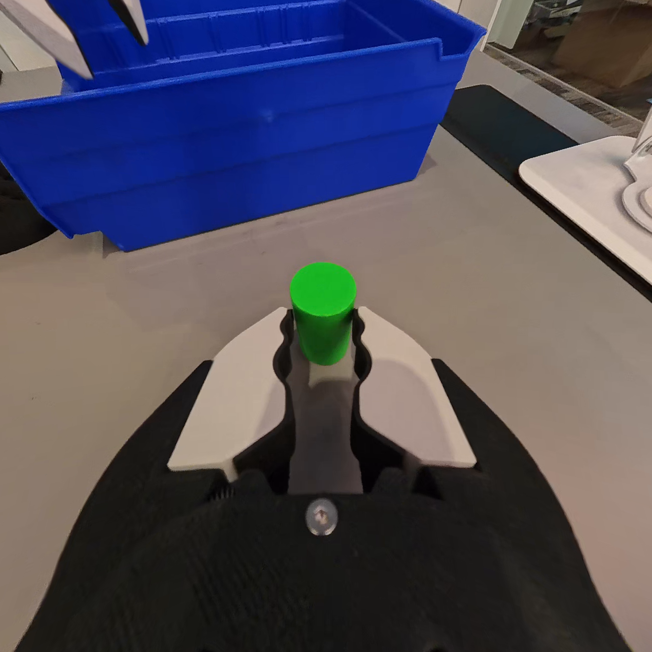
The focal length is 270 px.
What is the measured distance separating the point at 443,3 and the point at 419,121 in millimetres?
3396

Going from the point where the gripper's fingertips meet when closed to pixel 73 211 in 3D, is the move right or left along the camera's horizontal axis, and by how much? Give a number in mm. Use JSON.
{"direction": "left", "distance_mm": 159}

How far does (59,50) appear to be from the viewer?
16.3 centimetres

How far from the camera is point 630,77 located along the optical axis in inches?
79.48

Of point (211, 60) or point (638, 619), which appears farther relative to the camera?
point (211, 60)

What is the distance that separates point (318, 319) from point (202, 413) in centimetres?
6.3

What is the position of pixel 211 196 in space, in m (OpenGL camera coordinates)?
(-0.084, 0.095, -0.201)

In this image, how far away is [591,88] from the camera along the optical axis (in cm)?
205.0

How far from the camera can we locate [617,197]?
0.809ft

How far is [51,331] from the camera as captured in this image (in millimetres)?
182

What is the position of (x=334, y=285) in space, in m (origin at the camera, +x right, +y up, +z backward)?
(0.004, 0.019, -0.127)

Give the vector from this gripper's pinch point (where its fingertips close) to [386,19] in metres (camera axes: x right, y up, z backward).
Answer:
(0.055, 0.262, -0.095)

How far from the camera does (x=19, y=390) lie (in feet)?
0.54

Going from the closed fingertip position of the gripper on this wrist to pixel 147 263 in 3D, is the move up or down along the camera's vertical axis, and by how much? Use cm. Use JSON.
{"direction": "up", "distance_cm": 4.2}

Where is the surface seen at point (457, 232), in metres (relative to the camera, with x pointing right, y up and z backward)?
(0.111, 0.078, -0.230)

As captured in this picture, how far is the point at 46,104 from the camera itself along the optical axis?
12.7 cm

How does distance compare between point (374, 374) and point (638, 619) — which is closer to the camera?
point (374, 374)

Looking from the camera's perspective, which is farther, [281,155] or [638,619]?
[281,155]

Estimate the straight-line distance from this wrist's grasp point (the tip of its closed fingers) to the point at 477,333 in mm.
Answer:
111

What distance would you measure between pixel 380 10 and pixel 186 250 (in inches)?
10.78

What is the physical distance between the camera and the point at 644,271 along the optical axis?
20.5 cm

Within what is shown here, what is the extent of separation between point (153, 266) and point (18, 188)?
0.462 ft

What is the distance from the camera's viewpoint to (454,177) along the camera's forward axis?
0.873 ft

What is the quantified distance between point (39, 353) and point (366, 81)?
0.878ft

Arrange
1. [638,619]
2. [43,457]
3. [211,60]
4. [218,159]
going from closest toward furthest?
[638,619], [43,457], [218,159], [211,60]

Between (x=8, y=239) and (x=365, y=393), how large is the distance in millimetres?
299

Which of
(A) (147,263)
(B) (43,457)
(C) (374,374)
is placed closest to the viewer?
(C) (374,374)
